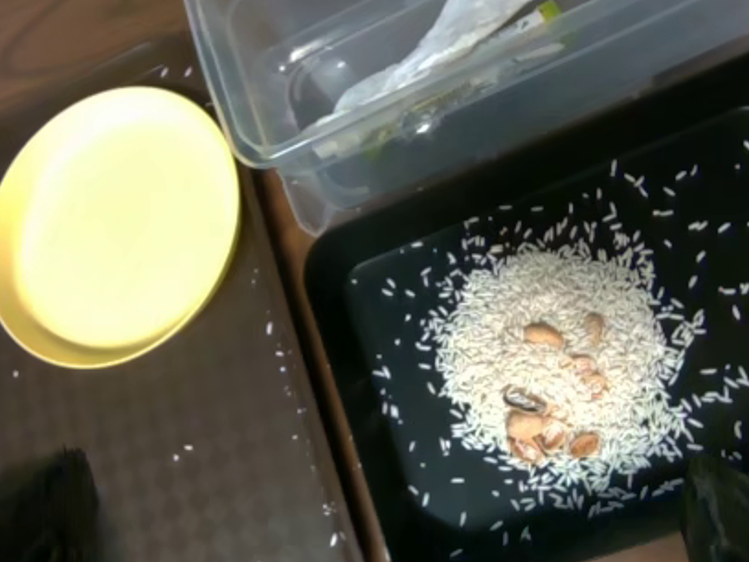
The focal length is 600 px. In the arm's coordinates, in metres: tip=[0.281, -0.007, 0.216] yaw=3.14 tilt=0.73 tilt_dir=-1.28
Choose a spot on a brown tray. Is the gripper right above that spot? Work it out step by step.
Brown tray: at (228, 544)
Where the gripper would land: (492, 464)
Offset right in the image ≈ -0.145 m
Offset up in the image ≈ -0.043 m
Image right, in the arm's axes = (cos(yaw), sin(yaw)) = (cos(3.14), sin(3.14)) = (-1.000, 0.002)
Image up, in the arm's axes = (-sin(yaw), cos(yaw)) = (-0.002, -1.000)
Move = offset right × image right + offset up × image up = -0.145 × (-1.000, 0.002) + (-0.043) × (-0.002, -1.000) = (0.145, 0.043) m
New position = tip + move = (0.281, -0.007) + (0.145, 0.043) = (0.426, 0.036) m
Distance to move = √(0.145² + 0.043²) = 0.151 m
Lined up (within 0.02 m)? 0.151 ≥ 0.02, so no
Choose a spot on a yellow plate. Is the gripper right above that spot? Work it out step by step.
Yellow plate: at (114, 212)
Where the gripper would land: (492, 464)
Offset right in the image ≈ -0.237 m
Offset up in the image ≈ 0.157 m
Image right, in the arm's axes = (cos(yaw), sin(yaw)) = (cos(3.14), sin(3.14)) = (-1.000, 0.002)
Image up, in the arm's axes = (-sin(yaw), cos(yaw)) = (-0.002, -1.000)
Move = offset right × image right + offset up × image up = -0.237 × (-1.000, 0.002) + 0.157 × (-0.002, -1.000) = (0.237, -0.157) m
New position = tip + move = (0.281, -0.007) + (0.237, -0.157) = (0.518, -0.164) m
Distance to move = √(0.237² + (-0.157)²) = 0.284 m
Lined up (within 0.02 m)? 0.284 ≥ 0.02, so no
